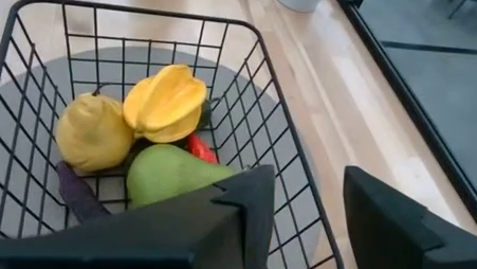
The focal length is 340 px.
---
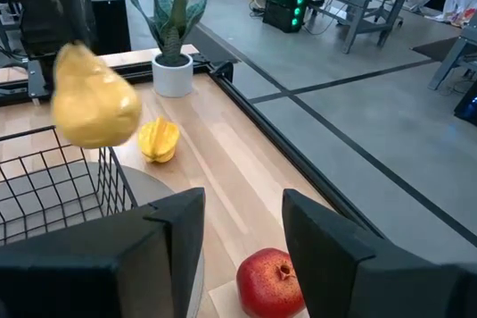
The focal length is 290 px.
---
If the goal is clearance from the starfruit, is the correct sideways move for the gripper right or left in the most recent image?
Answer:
right
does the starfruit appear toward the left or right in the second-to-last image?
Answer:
left
